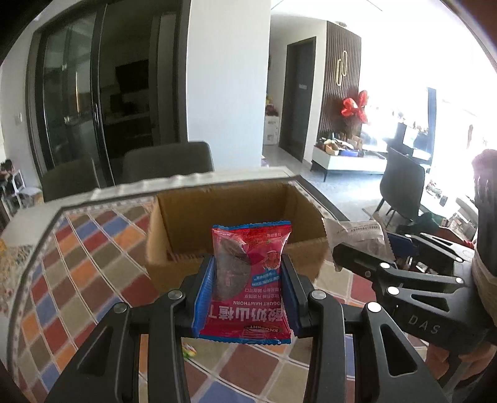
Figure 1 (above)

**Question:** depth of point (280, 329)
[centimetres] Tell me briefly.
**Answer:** From the lens, point (280, 329) is about 9.4 cm away.

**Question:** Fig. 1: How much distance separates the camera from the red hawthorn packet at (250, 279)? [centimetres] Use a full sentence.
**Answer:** The camera is separated from the red hawthorn packet at (250, 279) by 11.1 cm.

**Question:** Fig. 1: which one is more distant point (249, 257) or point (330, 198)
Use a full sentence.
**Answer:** Between point (249, 257) and point (330, 198), the one lying at greater depth is point (330, 198).

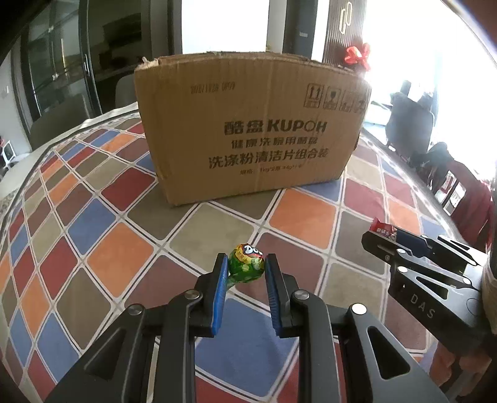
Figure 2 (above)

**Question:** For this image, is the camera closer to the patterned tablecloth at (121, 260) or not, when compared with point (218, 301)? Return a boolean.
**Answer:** false

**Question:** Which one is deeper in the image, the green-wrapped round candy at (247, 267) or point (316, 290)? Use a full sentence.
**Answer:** Of point (316, 290) and the green-wrapped round candy at (247, 267), the camera is farther from point (316, 290).

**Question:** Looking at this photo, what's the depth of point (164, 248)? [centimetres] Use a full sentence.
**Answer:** The estimated depth of point (164, 248) from the camera is 17.3 cm.

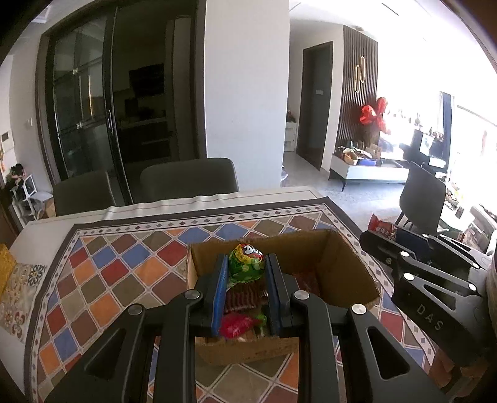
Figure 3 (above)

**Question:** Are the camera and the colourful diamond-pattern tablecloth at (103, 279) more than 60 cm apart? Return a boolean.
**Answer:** false

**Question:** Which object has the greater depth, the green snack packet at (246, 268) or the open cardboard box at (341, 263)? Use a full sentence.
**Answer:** Depth comparison of the green snack packet at (246, 268) and the open cardboard box at (341, 263): the farther is the open cardboard box.

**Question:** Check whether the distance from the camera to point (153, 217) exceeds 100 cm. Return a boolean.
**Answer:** false

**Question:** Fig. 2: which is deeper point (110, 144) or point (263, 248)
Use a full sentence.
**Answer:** Depth comparison of point (110, 144) and point (263, 248): the farther is point (110, 144).

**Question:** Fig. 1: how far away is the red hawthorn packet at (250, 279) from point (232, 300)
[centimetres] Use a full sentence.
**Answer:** Between point (232, 300) and the red hawthorn packet at (250, 279), the distance is 1.8 cm.

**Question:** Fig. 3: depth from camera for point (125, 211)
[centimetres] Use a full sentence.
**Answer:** Relative to the camera, point (125, 211) sits at a depth of 58.4 cm.

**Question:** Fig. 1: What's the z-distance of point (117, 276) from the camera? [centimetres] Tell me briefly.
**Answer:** The scene depth at point (117, 276) is 30.9 cm.

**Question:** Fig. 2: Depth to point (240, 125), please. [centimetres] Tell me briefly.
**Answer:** Point (240, 125) is at a depth of 14.8 cm.

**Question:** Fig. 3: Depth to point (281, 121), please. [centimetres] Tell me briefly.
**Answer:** The camera's distance to point (281, 121) comes out to 130.3 cm.

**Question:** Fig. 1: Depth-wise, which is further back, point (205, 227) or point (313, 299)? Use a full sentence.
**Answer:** Between point (313, 299) and point (205, 227), the one that lies farther from the camera is point (205, 227).

